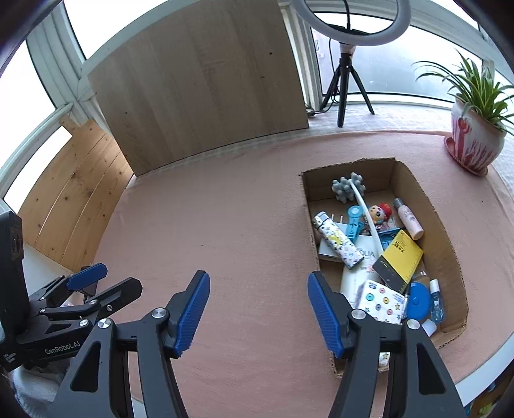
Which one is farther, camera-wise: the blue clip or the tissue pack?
The blue clip.

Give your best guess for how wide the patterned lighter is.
2.4 cm.

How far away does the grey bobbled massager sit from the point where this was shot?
25.4 cm.

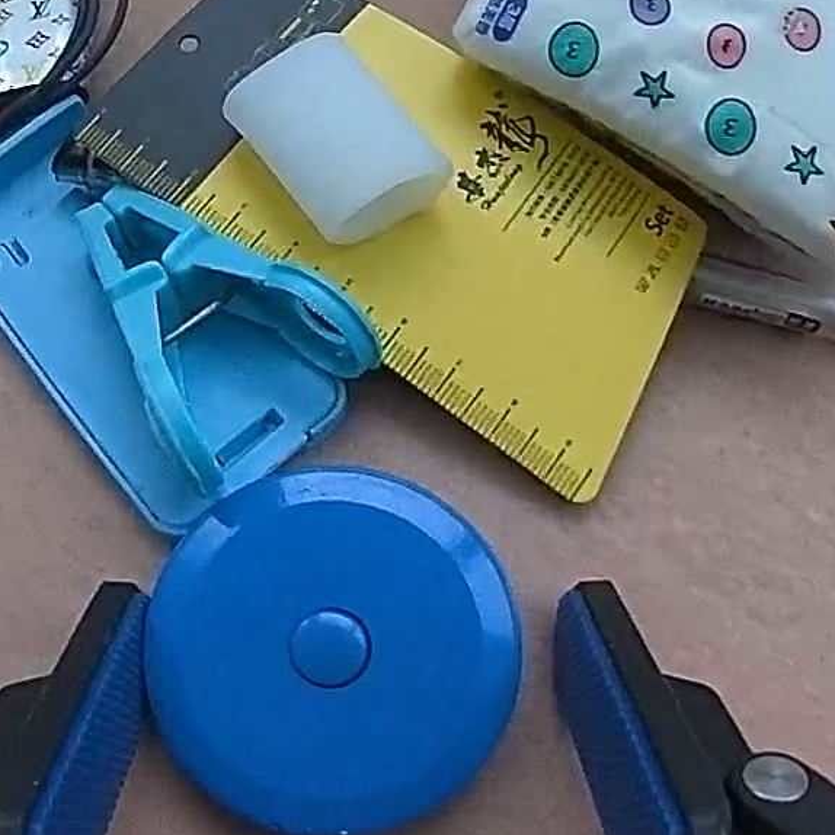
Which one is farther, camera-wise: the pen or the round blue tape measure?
The pen.

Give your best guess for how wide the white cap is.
2.1 cm.

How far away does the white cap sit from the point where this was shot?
12.4 cm.

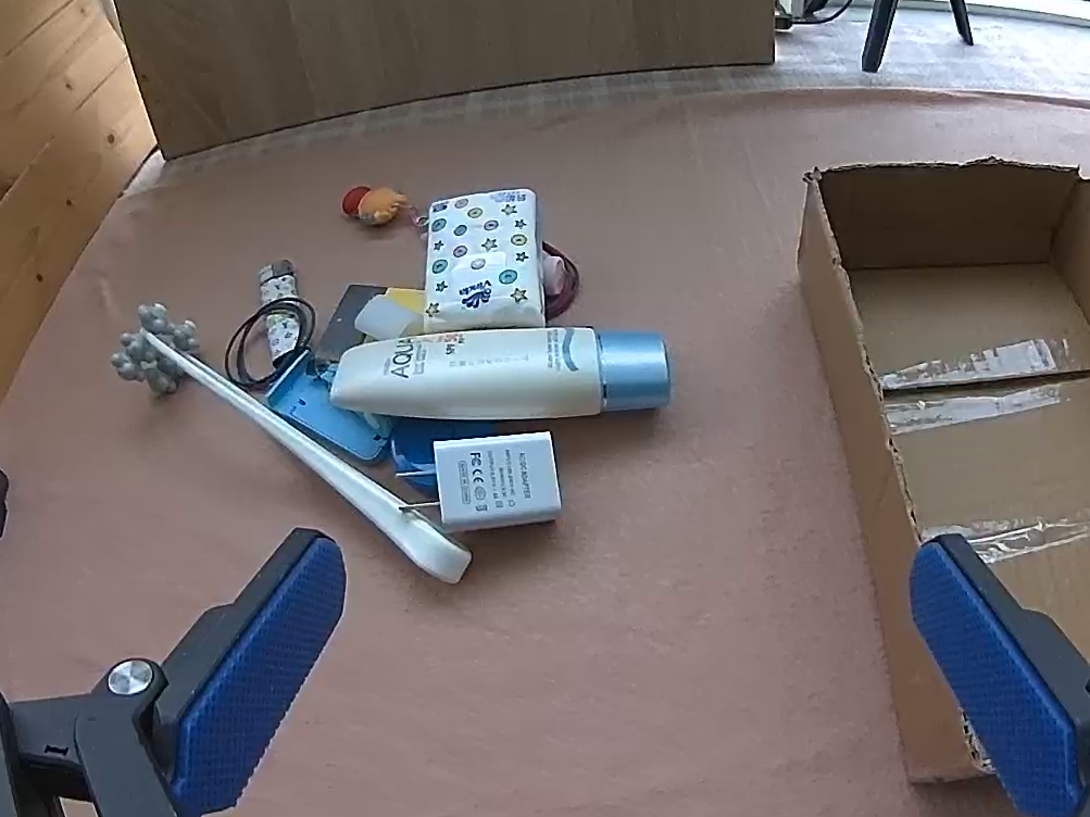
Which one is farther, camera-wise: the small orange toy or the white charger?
The small orange toy.

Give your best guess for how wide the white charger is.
4.7 cm.

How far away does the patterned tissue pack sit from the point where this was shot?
30.8 cm.

